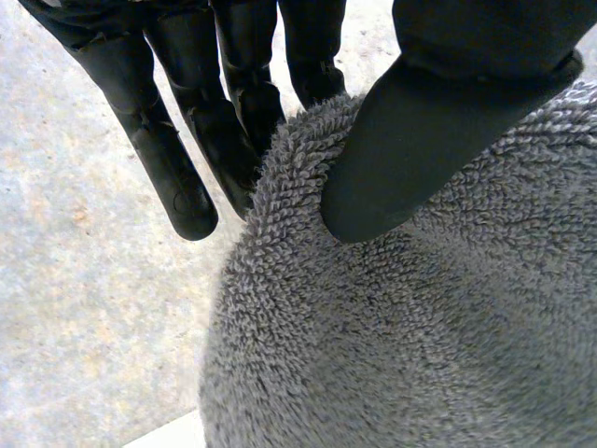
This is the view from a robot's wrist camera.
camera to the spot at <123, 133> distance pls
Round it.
The spot at <123, 133> sits about 68 cm away.
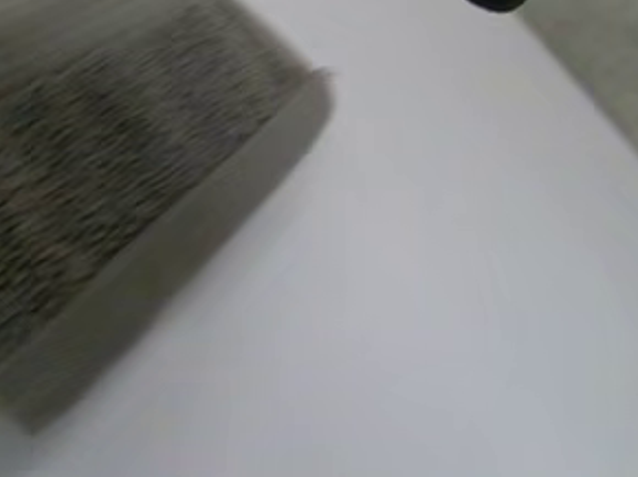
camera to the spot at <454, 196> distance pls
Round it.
The spot at <454, 196> sits about 39 cm away.
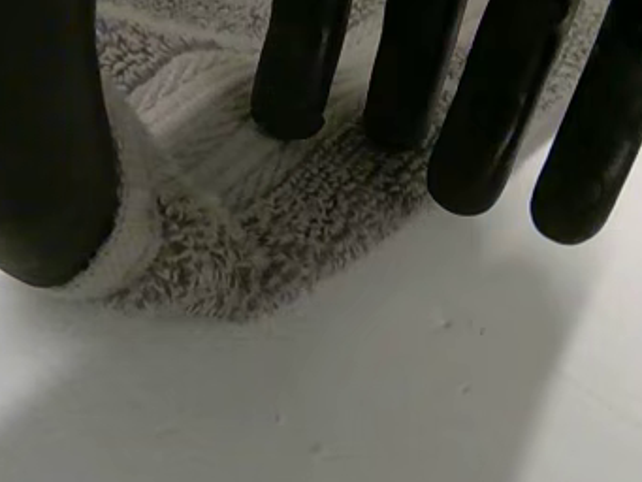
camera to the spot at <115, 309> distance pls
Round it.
The spot at <115, 309> sits about 13 cm away.
